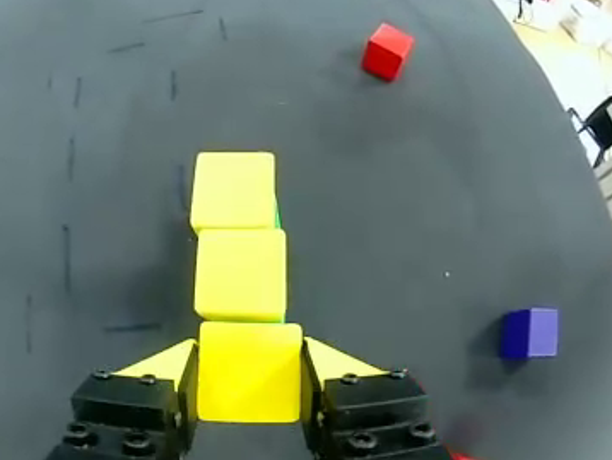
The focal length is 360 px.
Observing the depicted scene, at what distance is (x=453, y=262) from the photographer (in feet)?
0.746

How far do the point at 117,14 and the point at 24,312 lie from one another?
0.288 meters

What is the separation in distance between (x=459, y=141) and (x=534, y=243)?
0.100 m

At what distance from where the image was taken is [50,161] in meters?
0.216

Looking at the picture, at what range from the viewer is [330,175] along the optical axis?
237 millimetres

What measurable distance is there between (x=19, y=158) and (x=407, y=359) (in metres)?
0.316

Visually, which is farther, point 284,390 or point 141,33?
point 141,33

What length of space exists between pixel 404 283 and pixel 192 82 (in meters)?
0.210

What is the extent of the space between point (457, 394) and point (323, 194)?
0.158 meters

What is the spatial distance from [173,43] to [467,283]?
296 millimetres

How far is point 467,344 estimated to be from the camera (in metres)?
0.210

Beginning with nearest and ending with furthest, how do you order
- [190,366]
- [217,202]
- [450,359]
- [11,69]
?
[190,366] < [217,202] < [450,359] < [11,69]

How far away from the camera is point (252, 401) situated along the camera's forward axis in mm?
96

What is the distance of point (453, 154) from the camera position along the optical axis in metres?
0.256

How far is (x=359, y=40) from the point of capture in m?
0.285

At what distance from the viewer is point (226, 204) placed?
0.415 feet

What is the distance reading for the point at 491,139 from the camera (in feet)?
0.875

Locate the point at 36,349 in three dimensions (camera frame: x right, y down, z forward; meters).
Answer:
(-0.168, 0.082, 0.174)

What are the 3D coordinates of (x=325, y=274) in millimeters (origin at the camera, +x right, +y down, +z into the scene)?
(12, 27, 215)

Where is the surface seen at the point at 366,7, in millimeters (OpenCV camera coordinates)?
(68, -216, 304)

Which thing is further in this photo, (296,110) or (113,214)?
(296,110)

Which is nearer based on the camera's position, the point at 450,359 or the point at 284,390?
the point at 284,390

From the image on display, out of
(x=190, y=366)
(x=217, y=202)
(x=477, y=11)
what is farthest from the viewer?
(x=477, y=11)
